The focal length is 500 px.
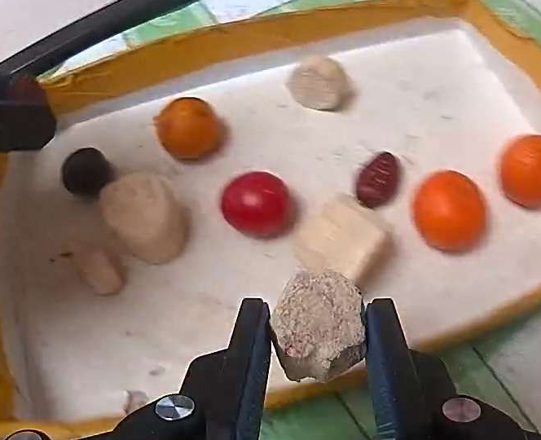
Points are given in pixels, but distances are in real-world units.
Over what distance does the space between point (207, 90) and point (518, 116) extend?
7.09 inches

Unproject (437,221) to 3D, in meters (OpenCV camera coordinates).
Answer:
(0.071, 0.001, 0.207)

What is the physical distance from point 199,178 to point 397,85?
0.406 feet

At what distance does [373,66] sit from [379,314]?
0.209m

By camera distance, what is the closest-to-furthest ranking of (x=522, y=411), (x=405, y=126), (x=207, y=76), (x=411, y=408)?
(x=411, y=408)
(x=522, y=411)
(x=405, y=126)
(x=207, y=76)

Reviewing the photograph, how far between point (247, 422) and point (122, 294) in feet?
0.515

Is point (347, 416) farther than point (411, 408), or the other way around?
point (347, 416)

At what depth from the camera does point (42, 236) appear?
24.4cm

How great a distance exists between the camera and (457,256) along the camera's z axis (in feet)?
0.718

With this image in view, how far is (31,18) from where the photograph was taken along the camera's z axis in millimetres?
1632

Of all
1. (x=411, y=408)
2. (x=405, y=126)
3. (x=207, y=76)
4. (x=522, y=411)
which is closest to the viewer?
(x=411, y=408)

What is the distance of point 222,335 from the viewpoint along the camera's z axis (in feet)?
0.698

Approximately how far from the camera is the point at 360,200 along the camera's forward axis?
0.233 m

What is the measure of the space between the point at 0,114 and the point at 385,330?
143mm

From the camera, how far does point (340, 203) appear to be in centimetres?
20.4

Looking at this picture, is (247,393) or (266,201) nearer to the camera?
(247,393)

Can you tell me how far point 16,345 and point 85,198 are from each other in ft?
0.284

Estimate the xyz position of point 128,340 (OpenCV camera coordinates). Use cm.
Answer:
(-6.4, 5.4, 21.4)

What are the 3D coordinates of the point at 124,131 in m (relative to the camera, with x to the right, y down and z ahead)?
(-0.084, -0.049, 0.274)

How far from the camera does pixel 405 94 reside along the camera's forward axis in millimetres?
269

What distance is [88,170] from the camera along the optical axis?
24.3 centimetres

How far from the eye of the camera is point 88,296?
22.6 cm
